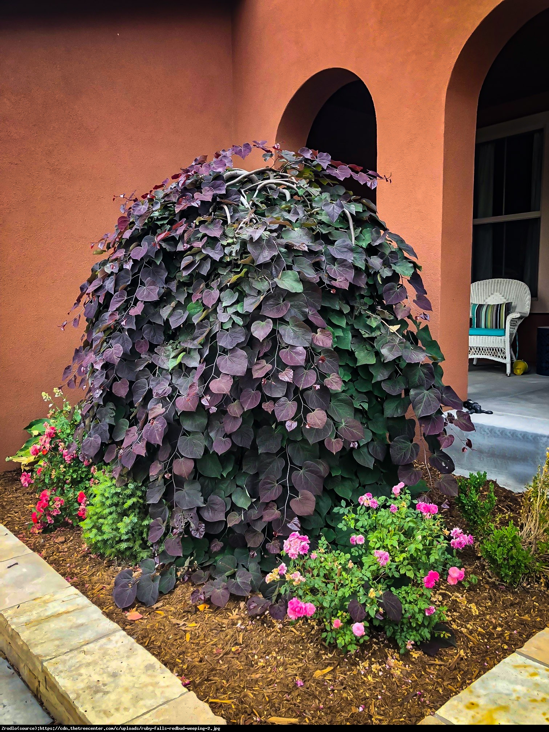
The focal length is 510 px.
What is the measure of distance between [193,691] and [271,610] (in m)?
0.39

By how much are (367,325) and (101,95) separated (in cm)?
305

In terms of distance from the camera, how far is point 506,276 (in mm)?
6215

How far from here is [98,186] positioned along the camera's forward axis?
3.78 m

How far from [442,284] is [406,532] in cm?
162

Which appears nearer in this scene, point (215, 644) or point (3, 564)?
point (215, 644)

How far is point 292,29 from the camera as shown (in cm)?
372

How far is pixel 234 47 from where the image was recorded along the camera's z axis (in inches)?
169

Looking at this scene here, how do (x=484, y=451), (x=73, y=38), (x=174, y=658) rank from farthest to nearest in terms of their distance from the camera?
(x=73, y=38)
(x=484, y=451)
(x=174, y=658)

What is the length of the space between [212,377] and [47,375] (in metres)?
2.36

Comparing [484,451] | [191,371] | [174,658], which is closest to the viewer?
[174,658]

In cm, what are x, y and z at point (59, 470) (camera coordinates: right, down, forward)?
(-116, 57, 273)

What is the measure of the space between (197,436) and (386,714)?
102 centimetres

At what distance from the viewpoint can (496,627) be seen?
66.2 inches

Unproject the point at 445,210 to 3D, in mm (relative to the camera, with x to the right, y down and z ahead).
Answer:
(959, -873, 2836)

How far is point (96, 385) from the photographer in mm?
2082

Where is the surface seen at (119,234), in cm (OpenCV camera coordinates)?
(-69, -59, 225)

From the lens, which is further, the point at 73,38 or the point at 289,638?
the point at 73,38

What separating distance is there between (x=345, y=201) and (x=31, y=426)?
255 centimetres

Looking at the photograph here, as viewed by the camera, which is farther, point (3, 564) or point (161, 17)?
point (161, 17)

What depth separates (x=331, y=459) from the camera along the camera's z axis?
73.6 inches

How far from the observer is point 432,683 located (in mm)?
1446

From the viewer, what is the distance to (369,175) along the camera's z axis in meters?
2.35
